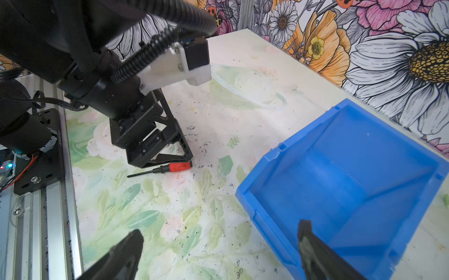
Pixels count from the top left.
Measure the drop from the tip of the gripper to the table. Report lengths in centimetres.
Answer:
The tips are 17.8cm up.
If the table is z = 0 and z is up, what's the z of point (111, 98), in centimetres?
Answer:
Its height is 17.8cm.
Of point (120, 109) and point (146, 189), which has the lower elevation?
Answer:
It's point (146, 189).
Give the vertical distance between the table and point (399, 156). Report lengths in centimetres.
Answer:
Its height is 9.1cm.
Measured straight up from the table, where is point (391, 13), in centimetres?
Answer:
Its height is 16.5cm.
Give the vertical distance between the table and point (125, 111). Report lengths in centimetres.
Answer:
It's 16.2cm up.
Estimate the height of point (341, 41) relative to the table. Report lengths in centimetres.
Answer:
It's 8.3cm up.
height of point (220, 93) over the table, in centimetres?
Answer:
It's 0.0cm up.
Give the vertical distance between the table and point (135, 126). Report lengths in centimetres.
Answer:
It's 15.6cm up.
